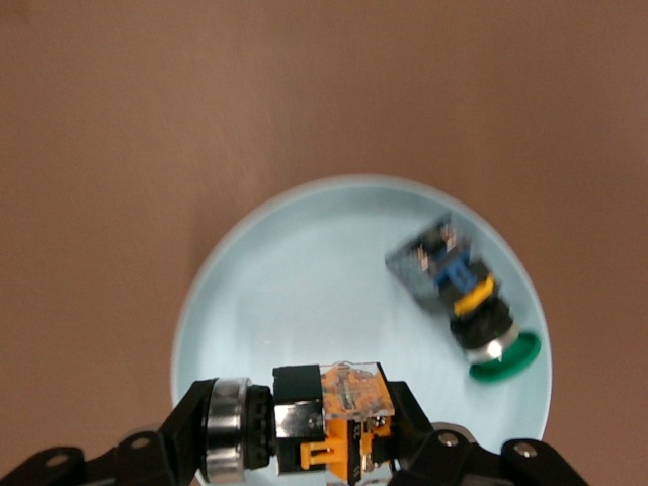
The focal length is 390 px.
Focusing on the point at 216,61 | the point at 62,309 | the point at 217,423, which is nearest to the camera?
the point at 217,423

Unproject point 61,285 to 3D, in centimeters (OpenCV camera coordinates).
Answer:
(-13.4, 1.9, 19.6)

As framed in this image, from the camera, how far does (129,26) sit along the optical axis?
0.21 m

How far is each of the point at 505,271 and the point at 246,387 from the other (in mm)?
142

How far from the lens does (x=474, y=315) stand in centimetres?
18.1

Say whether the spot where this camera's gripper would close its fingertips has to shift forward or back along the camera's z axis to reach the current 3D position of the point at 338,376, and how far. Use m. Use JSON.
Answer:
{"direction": "back", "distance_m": 0.026}

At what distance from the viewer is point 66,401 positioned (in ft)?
0.62

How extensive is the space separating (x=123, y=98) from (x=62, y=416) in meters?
0.17

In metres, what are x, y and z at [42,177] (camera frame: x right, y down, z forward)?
(-0.147, -0.036, 0.201)

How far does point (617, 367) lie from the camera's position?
8.67 inches

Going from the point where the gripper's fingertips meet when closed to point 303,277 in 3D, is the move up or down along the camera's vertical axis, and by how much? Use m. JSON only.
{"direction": "up", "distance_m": 0.046}

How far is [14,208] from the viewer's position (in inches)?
7.78

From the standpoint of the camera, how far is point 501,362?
18.5 cm

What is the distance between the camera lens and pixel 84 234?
200 millimetres

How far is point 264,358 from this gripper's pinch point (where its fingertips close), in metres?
0.04

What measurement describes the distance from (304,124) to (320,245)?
0.07m

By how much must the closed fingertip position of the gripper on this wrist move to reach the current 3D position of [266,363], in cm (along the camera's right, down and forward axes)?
(-2.0, -0.3, 3.6)

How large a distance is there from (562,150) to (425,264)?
127 millimetres

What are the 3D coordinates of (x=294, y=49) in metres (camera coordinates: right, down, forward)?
(-0.019, -0.113, 0.222)

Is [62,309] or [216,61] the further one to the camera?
[216,61]

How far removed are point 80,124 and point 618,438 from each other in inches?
13.31

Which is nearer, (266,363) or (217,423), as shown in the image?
(217,423)

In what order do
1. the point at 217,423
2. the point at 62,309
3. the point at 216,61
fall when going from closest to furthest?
the point at 217,423 < the point at 62,309 < the point at 216,61

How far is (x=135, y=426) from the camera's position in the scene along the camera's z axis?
7.58 inches

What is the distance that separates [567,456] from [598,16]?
0.864ft

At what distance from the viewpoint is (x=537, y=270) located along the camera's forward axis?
0.22 meters

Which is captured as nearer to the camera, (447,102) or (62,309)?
(62,309)
